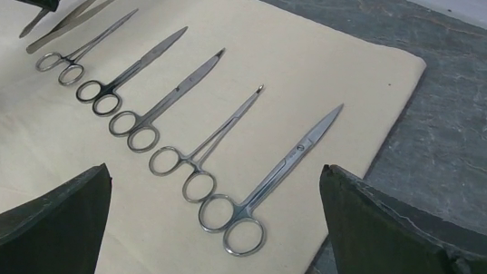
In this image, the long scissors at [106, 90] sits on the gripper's left.
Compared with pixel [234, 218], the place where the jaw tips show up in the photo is higher.
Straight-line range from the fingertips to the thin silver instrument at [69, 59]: 31 cm.
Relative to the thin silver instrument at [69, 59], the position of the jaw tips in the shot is lower.
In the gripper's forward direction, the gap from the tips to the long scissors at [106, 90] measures 19 cm.
